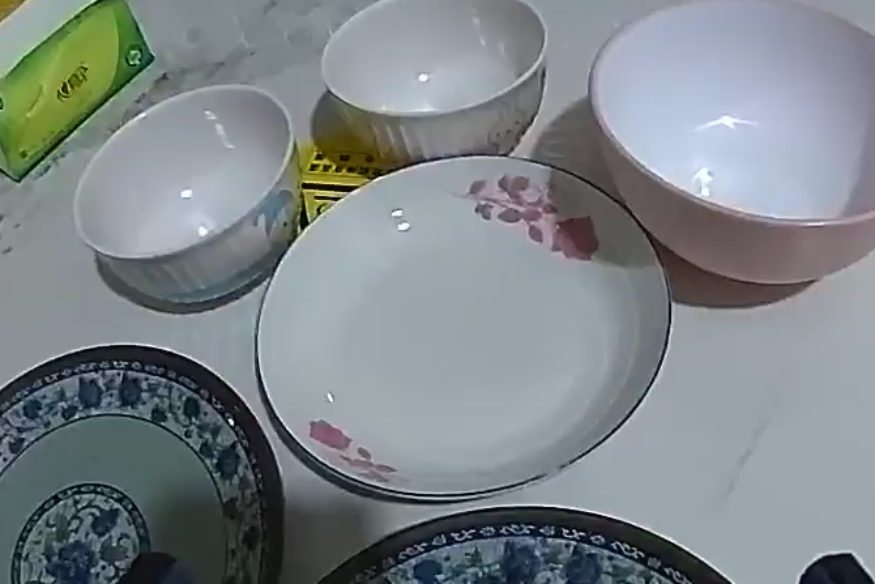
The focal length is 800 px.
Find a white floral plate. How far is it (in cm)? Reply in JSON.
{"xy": [466, 323], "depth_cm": 35.7}
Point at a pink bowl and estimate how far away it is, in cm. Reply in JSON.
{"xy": [764, 133], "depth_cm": 38.3}
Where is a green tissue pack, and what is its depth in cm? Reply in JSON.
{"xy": [31, 81], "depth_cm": 44.2}
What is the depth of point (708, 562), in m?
0.282
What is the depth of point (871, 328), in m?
0.332
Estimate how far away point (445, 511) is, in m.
0.307
